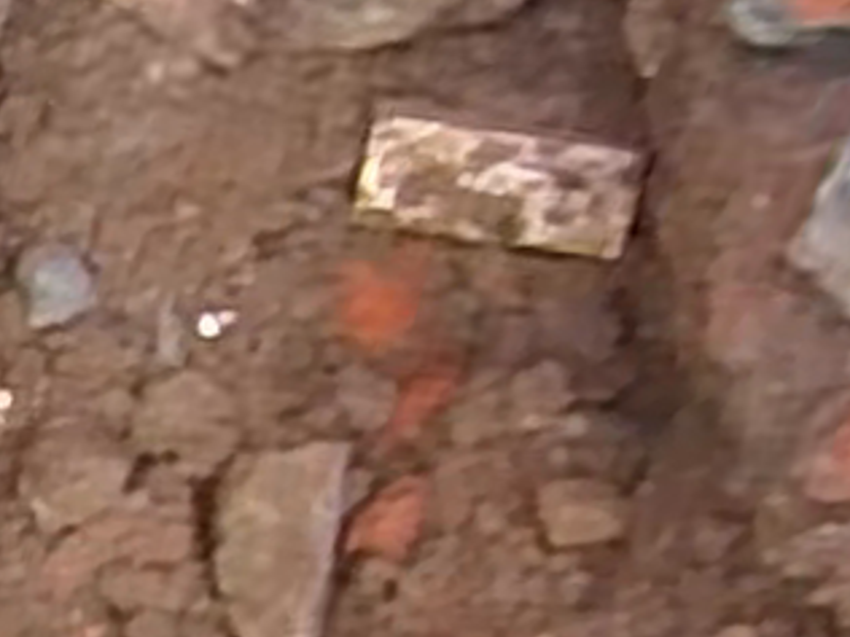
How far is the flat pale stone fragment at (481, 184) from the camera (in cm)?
60.0
